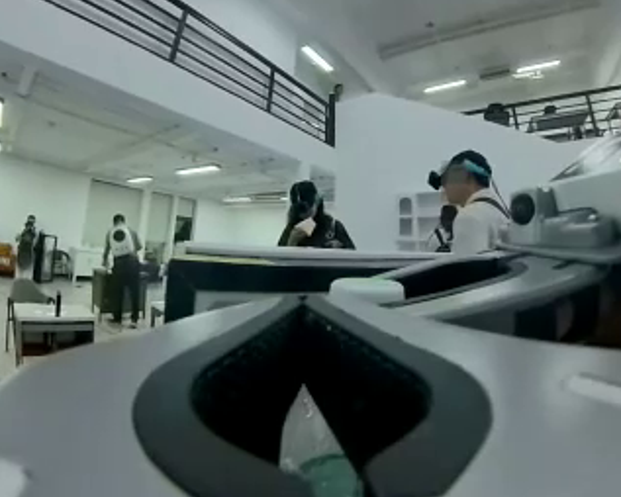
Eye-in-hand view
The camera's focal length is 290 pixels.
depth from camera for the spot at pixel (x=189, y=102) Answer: Roughly 255.2 centimeters.
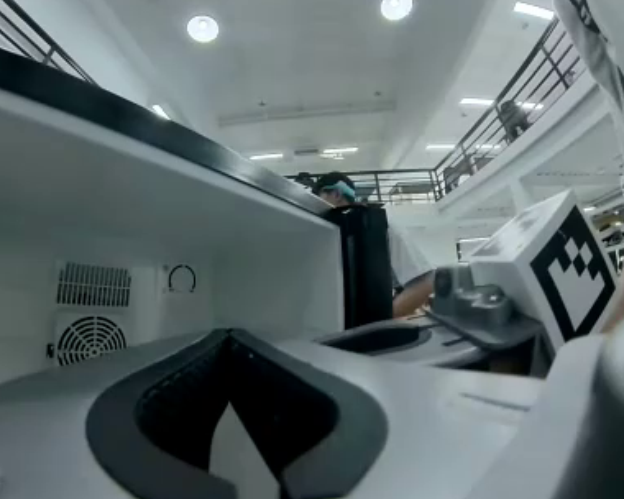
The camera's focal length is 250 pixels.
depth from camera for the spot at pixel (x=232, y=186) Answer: Roughly 14.7 centimeters.
